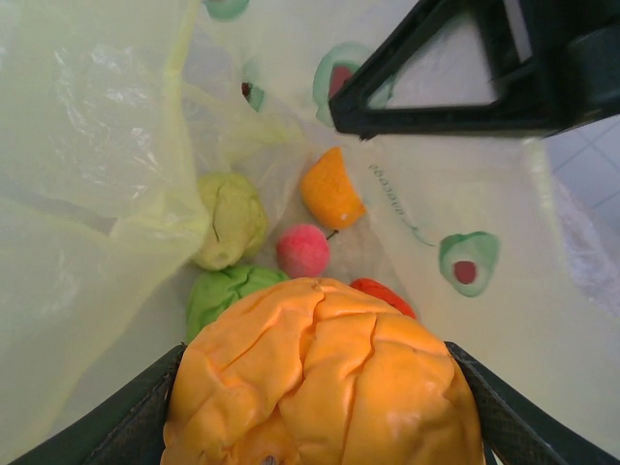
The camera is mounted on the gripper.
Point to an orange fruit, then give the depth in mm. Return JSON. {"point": [319, 378], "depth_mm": 75}
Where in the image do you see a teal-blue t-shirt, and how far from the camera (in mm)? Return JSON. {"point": null, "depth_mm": null}
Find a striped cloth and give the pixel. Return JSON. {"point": null}
